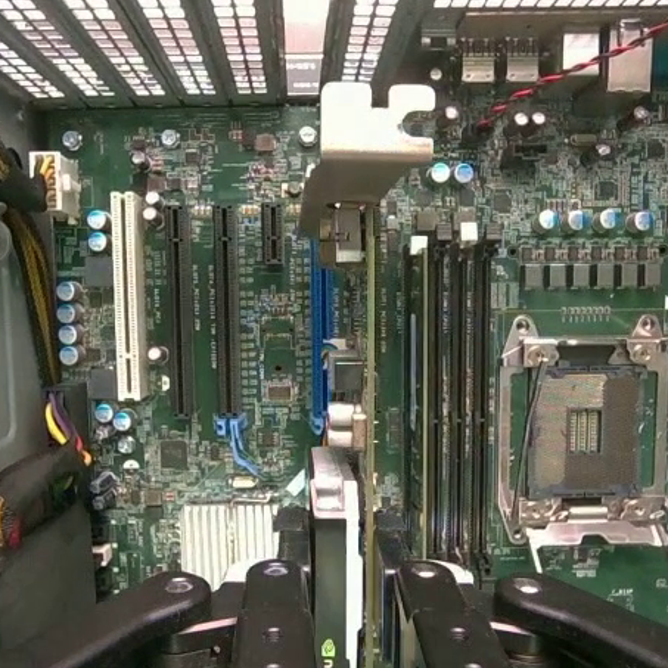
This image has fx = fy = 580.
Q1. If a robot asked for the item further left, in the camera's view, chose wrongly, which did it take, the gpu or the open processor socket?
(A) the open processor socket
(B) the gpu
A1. (A) the open processor socket

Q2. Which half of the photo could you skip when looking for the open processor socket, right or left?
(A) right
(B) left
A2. (B) left

